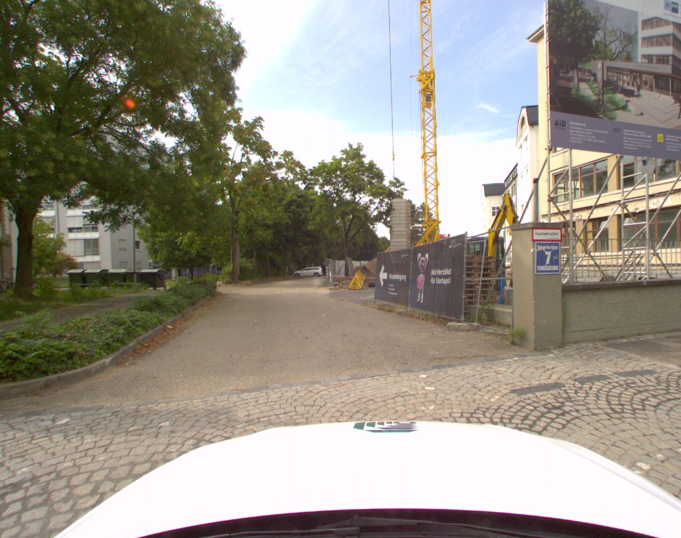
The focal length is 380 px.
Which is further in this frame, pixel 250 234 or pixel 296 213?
pixel 296 213

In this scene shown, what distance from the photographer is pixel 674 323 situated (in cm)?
652

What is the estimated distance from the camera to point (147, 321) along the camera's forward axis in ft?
26.2

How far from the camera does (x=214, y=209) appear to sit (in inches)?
678

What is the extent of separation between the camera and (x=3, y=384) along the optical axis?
4.72 metres

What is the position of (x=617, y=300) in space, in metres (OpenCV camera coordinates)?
(4.86, 0.54, 6.21)

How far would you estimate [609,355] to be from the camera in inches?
213

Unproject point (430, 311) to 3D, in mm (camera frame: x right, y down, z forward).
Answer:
(2350, 1074, 9590)

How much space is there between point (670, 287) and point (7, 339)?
10103mm

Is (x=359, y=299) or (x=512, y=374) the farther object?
(x=359, y=299)

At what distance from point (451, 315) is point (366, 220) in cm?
2265

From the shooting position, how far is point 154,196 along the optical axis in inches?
455

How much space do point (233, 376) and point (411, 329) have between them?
14.4 ft

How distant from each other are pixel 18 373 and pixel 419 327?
6.75 metres

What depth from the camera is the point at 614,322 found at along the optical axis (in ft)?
20.3

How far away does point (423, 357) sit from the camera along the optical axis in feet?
19.0

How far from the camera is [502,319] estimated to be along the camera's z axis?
25.9 feet

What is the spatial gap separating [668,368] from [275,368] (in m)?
5.42

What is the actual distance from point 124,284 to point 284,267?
29.7 m

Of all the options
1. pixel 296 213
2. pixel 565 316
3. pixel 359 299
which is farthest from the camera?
pixel 296 213

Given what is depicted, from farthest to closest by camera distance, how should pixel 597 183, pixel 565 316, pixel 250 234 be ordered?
pixel 250 234 → pixel 597 183 → pixel 565 316

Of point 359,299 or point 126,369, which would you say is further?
point 359,299

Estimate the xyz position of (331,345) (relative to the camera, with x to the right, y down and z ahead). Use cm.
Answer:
(-13, 140, 718)
